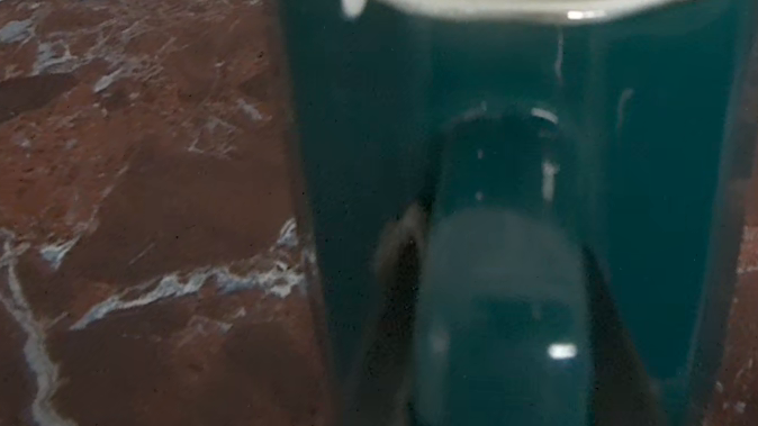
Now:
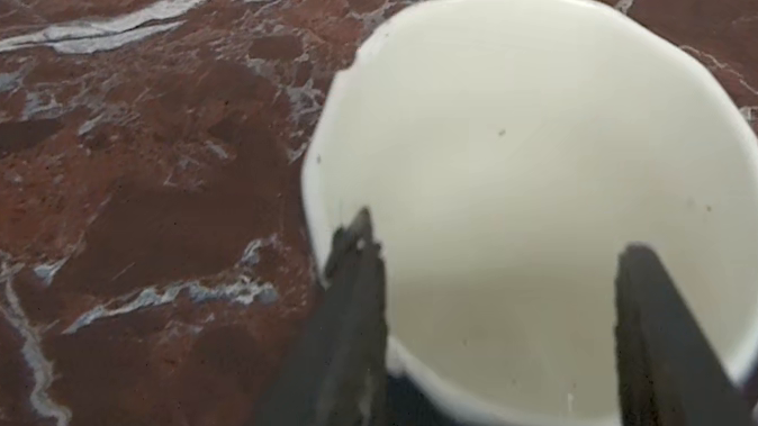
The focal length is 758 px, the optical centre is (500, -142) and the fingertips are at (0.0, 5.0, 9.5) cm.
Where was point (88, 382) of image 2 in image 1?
[98, 390]
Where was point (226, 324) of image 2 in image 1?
[259, 320]
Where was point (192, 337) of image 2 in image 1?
[220, 336]
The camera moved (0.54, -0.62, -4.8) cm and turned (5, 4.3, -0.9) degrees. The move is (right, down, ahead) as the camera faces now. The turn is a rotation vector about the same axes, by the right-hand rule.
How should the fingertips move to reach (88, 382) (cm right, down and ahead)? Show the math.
Same point in image 1: (98, 390)
Lens distortion: small
With the camera's turn undone = (98, 390) rotated by (-5, -4.3, 0.9) degrees = (-21, 517)
Shift in y = 517 − 382 = 135 px
Pixels from centre = 517 − (-142) = 659 px
Depth = (focal length × move down − pixels from centre × move ahead) ÷ shift = (758 × (-0.62) − 659 × (-4.8)) ÷ 135 = (-469.96 − (-3163.2)) ÷ 135 = 2693.24 ÷ 135 = 19.9 cm
Right of the camera ≈ -10.9 cm
Down from the camera ≈ 12.9 cm
From the fingertips = (right, down, depth) − fingertips = (-10.9, 12.9, 19.9) − (0.0, 5.0, 9.5) = (-10.9, 7.9, 10.4) cm
Between the fingers? no
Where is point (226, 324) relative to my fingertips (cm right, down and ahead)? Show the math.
Same point in image 1: (259, 320)
Lens distortion: small
With the camera's turn undone = (259, 320) rotated by (-5, -4.3, 0.9) degrees = (169, 427)
Shift in y = 427 − 324 = 103 px
Pixels from centre = 427 − (-142) = 569 px
Depth = (focal length × move down − pixels from centre × move ahead) ÷ shift = (758 × (-0.62) − 569 × (-4.8)) ÷ 103 = (-469.96 − (-2731.2)) ÷ 103 = 2261.24 ÷ 103 = 22.0 cm
Right of the camera ≈ -7.9 cm
Down from the camera ≈ 12.7 cm
From the fingertips = (right, down, depth) − fingertips = (-7.9, 12.7, 22.0) − (0.0, 5.0, 9.5) = (-7.9, 7.7, 12.5) cm
Between the fingers? no
